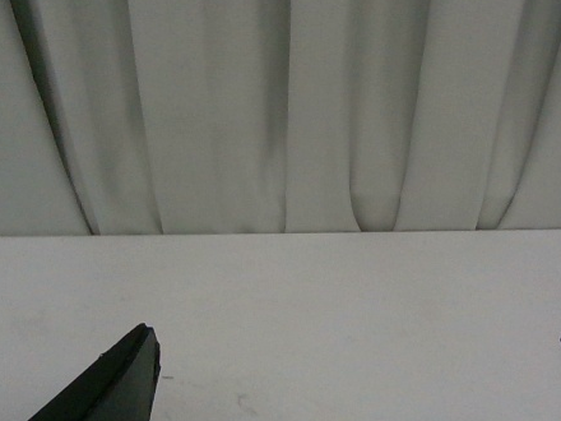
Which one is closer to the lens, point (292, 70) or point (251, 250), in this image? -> Point (292, 70) is in front.
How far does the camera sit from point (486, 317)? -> Approximately 47.3 cm.
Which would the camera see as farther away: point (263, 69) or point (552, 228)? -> I'd go with point (552, 228).
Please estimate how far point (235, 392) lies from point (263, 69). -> 28.8 cm
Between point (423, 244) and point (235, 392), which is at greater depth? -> That's point (423, 244).
